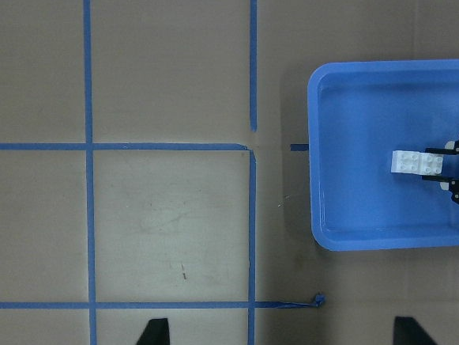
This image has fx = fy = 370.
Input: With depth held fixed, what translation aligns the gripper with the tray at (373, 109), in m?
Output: 0.163 m right, 0.135 m up
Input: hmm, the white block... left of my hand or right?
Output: right
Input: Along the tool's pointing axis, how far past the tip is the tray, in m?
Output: 0.397 m
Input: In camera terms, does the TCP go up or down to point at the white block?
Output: up
